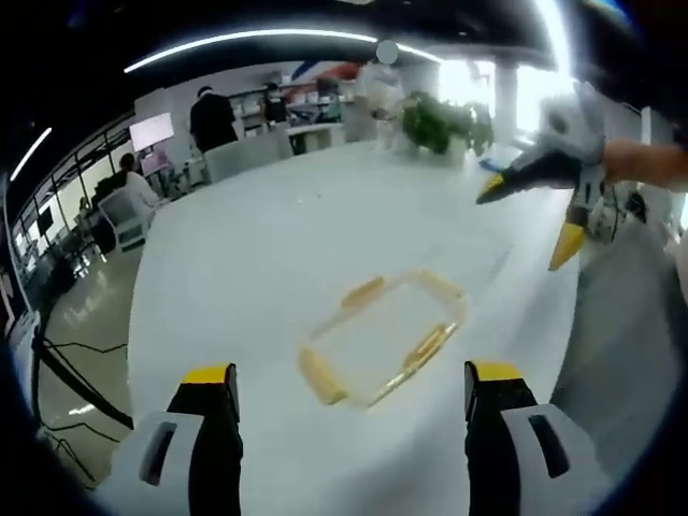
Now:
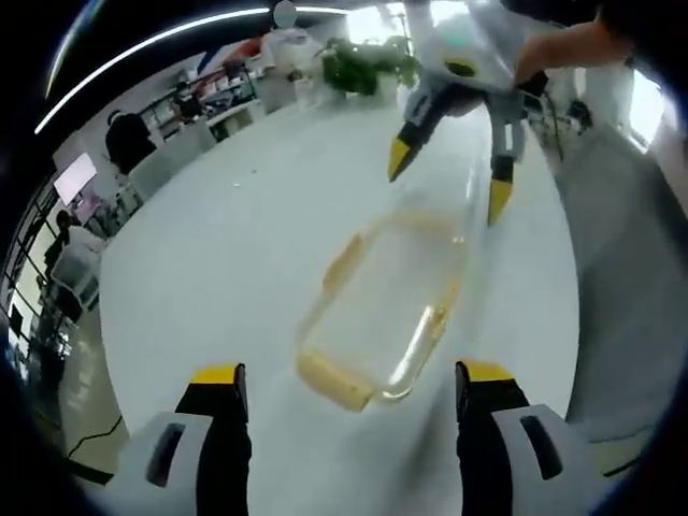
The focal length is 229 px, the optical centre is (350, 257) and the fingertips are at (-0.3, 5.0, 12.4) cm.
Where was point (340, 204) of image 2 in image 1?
[381, 248]
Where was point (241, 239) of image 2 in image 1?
[289, 248]
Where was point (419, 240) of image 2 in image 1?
[432, 297]
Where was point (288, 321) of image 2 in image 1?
[304, 324]
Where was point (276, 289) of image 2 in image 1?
[304, 297]
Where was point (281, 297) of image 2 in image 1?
[305, 304]
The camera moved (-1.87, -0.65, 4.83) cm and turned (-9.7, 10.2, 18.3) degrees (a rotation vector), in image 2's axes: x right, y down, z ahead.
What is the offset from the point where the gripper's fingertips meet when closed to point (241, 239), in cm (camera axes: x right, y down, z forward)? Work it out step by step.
Same point in image 1: (289, 248)
Lens distortion: small
With the camera's turn undone = (289, 248) rotated by (9.7, -10.2, -18.3) degrees = (236, 235)
Disparity in x = 236 - 241 = -5 px, too small to triangulate
Depth by eye ≈ 29.7 cm
Right of the camera ≈ -15.5 cm
Down from the camera ≈ -2.6 cm
Offset = (right, down, depth) - fingertips = (-15.5, -2.6, 29.7) - (-0.3, 5.0, 12.4) = (-15.2, -7.6, 17.3) cm
If I closed now, would that point be between the fingertips? no
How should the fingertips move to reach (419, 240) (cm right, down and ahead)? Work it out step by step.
Same point in image 1: (432, 297)
Lens distortion: too large to triangulate
Depth by eye ≈ 23.9 cm
Right of the camera ≈ 7.4 cm
Down from the camera ≈ -1.9 cm
Offset = (right, down, depth) - fingertips = (7.4, -1.9, 23.9) - (-0.3, 5.0, 12.4) = (7.7, -6.9, 11.5) cm
If I closed now, would that point be between the fingertips? no
